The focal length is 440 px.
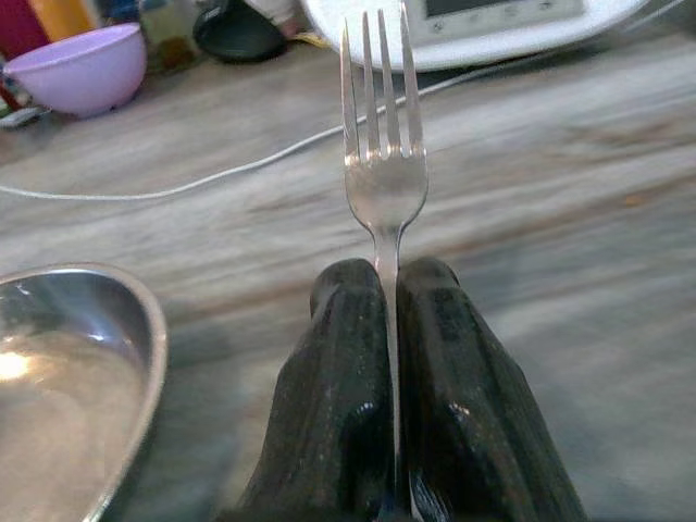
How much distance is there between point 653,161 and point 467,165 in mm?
82

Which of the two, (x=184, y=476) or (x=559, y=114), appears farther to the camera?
(x=559, y=114)

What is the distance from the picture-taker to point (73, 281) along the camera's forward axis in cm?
16.9

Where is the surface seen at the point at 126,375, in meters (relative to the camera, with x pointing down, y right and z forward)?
(0.044, -0.079, 0.158)

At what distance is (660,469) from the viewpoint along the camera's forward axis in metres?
0.106

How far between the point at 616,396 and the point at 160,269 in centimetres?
19.4

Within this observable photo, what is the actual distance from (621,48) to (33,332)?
0.380m

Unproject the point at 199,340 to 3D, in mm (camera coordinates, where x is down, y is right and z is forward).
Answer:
(34, -57, 170)

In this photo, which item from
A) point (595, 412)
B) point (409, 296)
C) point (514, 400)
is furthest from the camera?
point (595, 412)

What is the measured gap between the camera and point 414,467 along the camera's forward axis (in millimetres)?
68

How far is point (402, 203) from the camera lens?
0.396 feet

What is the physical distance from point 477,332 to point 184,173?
27.6 centimetres

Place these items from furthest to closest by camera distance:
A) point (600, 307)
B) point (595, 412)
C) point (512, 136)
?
1. point (512, 136)
2. point (600, 307)
3. point (595, 412)

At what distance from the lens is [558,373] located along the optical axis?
0.130 meters

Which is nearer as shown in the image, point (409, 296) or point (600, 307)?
point (409, 296)

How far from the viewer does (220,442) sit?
0.135m

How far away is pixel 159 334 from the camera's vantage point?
14.0 cm

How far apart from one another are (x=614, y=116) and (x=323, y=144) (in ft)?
0.550

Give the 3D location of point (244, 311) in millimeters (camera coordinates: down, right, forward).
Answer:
(23, -42, 179)

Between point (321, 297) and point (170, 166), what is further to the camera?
point (170, 166)

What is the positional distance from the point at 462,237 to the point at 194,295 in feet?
0.389

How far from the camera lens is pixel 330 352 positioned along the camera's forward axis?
0.214ft

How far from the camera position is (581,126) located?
9.32 inches
